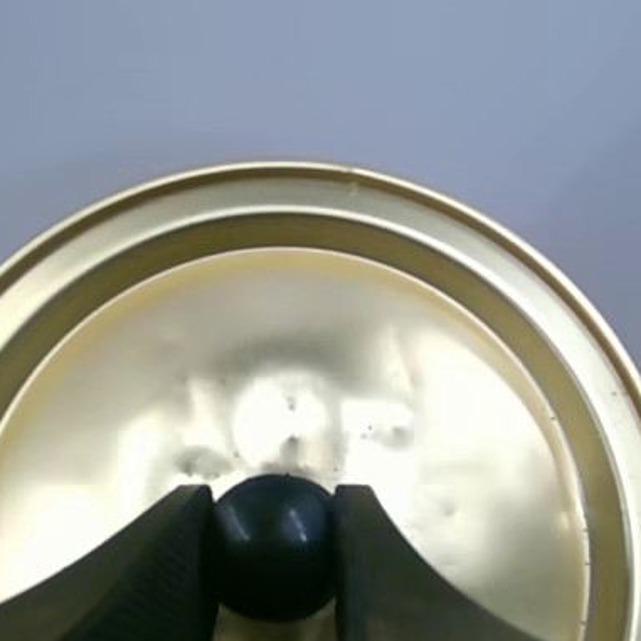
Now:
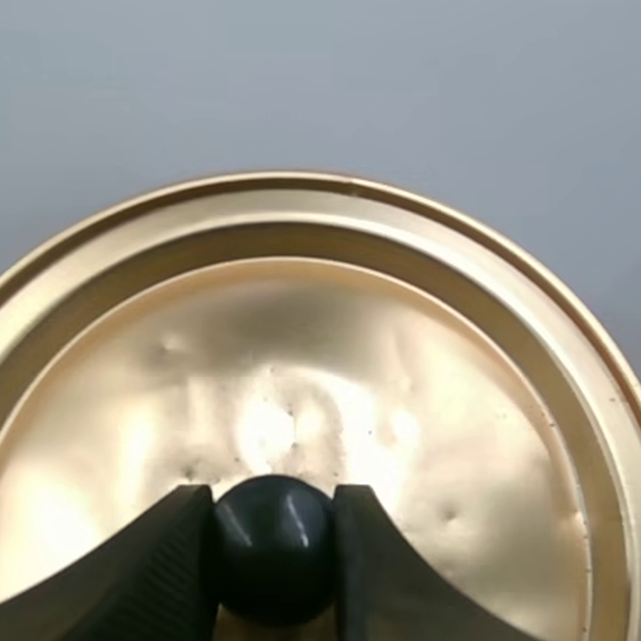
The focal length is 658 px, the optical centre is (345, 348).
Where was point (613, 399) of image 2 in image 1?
moved
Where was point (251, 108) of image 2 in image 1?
out of view
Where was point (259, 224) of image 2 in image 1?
moved
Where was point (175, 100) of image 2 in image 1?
out of view
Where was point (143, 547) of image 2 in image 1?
on the gripper
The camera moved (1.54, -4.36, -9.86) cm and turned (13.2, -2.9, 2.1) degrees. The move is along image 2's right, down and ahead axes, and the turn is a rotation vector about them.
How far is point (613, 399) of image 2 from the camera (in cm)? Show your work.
Match in image 1: it moved, so can't triangulate
Depth ≈ 14.4 cm
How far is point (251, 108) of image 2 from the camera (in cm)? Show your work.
Match in image 1: out of view, so can't triangulate
Depth ≈ 25.2 cm
